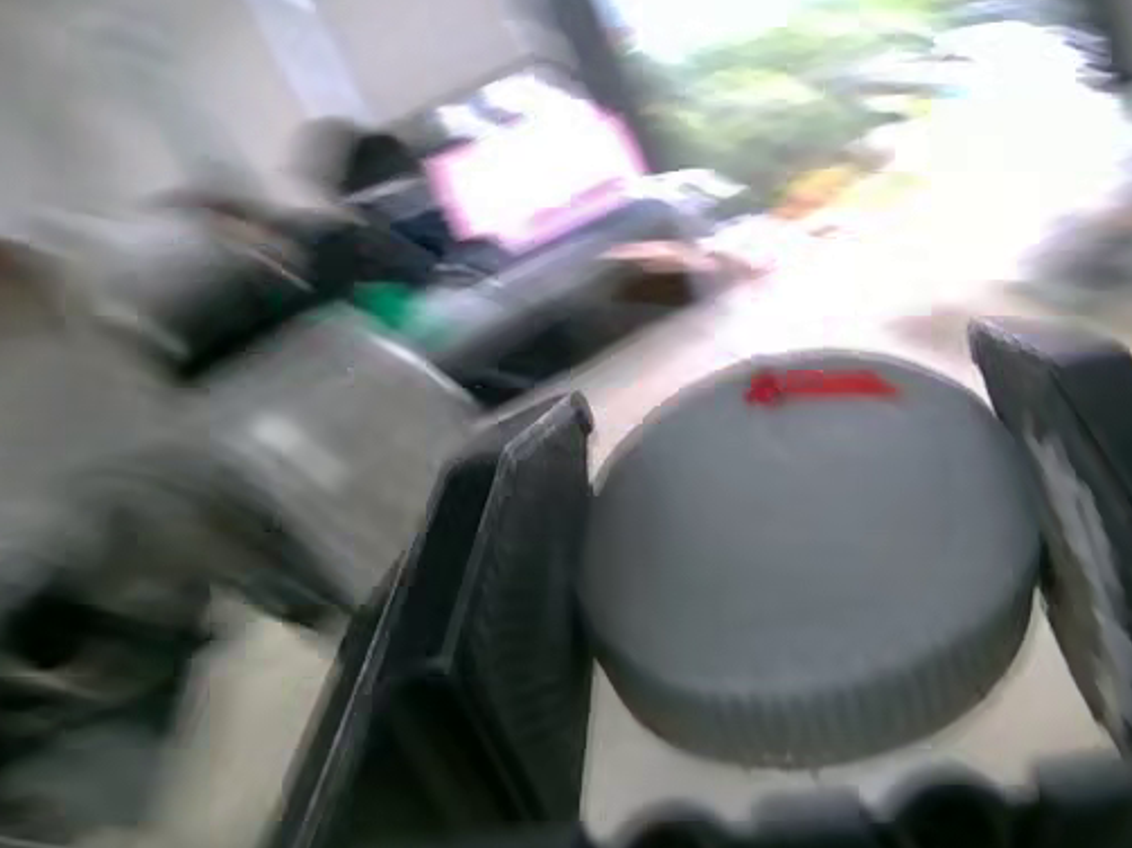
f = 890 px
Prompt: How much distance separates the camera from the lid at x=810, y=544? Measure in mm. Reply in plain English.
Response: The lid at x=810, y=544 has a depth from the camera of 82 mm.

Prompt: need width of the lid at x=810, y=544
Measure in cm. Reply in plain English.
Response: The physical width of the lid at x=810, y=544 comes out to 4.2 cm.

